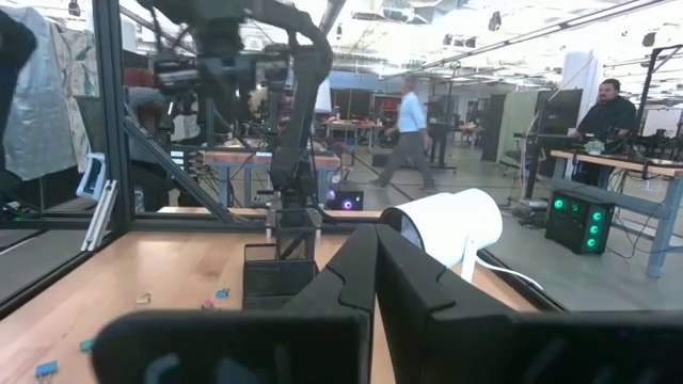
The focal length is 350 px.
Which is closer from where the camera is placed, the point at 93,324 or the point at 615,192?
the point at 93,324

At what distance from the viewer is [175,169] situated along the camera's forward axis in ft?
2.330

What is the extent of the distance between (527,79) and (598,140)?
183.2 centimetres

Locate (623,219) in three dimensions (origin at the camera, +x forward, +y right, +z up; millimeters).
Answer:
(3243, 2693, -283)

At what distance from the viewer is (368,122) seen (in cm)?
486.7

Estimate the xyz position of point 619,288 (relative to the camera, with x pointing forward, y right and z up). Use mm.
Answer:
(2404, 1967, -698)

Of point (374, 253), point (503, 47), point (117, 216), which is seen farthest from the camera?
point (503, 47)

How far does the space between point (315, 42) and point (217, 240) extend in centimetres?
44.9

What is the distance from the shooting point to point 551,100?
366.3 centimetres

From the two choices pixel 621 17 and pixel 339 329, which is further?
pixel 621 17

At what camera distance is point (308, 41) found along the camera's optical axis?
693 millimetres

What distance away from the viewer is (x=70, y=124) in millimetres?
3423

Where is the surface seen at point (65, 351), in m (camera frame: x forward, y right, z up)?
(0.371, -0.297, -0.176)

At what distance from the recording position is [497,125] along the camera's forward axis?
4664 mm

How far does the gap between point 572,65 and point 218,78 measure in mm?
4874

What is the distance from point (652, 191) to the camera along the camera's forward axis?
2.999 meters

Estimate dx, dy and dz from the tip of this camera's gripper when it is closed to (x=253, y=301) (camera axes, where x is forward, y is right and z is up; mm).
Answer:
(380, -133, -140)

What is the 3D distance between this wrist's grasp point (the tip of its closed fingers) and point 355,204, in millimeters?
2640

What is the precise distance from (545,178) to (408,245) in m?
4.343

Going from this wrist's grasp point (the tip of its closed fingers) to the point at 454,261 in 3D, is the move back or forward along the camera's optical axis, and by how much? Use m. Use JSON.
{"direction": "forward", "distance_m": 0.356}

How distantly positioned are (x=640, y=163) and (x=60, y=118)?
5.009 m

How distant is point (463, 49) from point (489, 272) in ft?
15.518

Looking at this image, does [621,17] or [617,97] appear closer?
[617,97]

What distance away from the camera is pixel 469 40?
4.614m

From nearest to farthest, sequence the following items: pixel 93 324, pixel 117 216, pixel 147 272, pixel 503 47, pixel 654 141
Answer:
pixel 93 324 < pixel 147 272 < pixel 117 216 < pixel 654 141 < pixel 503 47

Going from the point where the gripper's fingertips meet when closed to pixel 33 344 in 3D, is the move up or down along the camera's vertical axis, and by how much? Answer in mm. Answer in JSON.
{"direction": "down", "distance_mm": 154}

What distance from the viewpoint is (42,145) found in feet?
10.164
